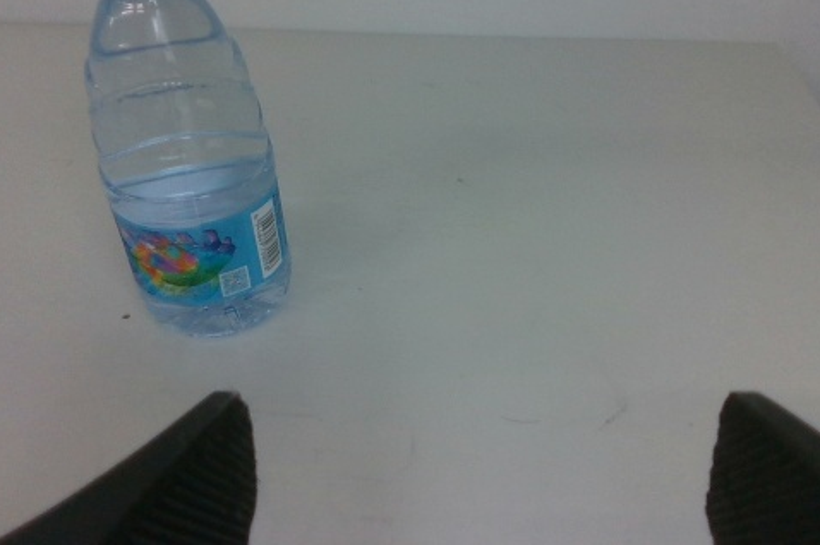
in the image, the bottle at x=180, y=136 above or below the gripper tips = above
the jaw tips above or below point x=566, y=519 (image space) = above
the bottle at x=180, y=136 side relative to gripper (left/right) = left
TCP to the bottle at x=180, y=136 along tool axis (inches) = 7
